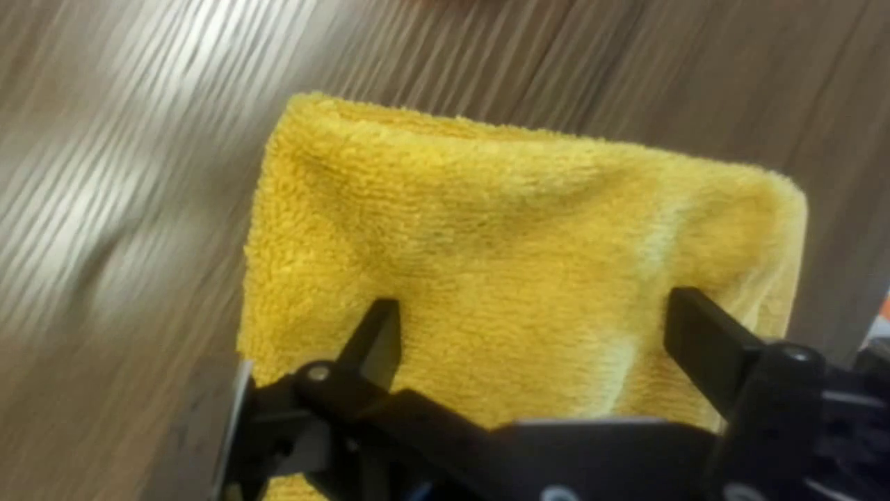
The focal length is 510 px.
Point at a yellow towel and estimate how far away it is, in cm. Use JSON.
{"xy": [487, 257], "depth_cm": 15.3}
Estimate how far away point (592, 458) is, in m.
0.082
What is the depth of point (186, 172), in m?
0.148
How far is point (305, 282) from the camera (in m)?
0.150
